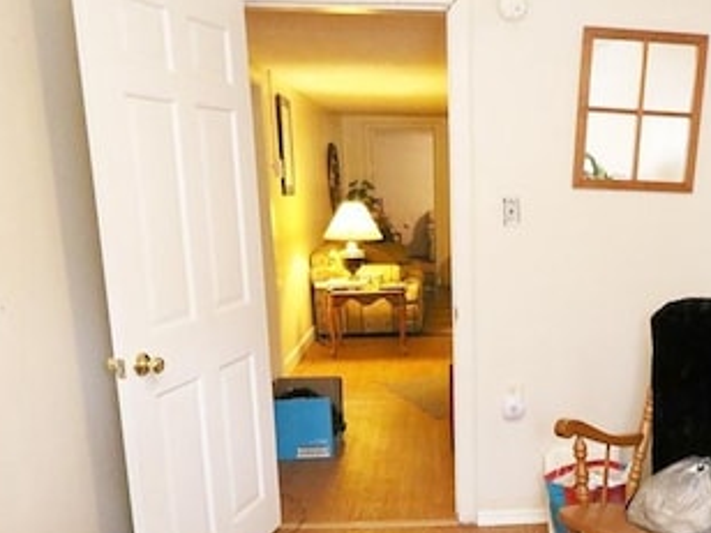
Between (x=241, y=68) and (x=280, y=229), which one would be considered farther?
(x=280, y=229)

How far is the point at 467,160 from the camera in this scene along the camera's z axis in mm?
2401

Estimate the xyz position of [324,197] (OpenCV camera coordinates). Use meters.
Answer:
(-0.25, -0.64, 6.62)

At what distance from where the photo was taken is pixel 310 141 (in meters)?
6.07

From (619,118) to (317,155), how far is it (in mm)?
4252

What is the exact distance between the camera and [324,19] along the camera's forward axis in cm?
321

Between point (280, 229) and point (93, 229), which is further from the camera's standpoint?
point (280, 229)

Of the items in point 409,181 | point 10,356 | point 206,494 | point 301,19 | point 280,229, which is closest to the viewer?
point 10,356

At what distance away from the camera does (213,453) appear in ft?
7.38

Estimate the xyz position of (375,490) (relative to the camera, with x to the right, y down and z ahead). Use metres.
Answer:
(0.10, 0.99, 2.95)

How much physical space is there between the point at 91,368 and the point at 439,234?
5.86 meters

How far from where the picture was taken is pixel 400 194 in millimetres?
7702

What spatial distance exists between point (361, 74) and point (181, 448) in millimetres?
3286

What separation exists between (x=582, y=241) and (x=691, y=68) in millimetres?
706

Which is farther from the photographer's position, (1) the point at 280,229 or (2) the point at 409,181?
(2) the point at 409,181

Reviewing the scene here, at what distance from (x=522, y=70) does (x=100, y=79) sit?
52.0 inches

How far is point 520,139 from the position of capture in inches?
93.6

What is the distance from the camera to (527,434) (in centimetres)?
252

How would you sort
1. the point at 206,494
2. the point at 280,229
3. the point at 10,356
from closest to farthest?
the point at 10,356
the point at 206,494
the point at 280,229

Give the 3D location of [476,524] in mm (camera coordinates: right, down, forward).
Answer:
(485, 1027, 2573)

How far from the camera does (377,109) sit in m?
7.08

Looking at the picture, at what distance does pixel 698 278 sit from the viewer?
2.38 meters

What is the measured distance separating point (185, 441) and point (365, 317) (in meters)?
3.80
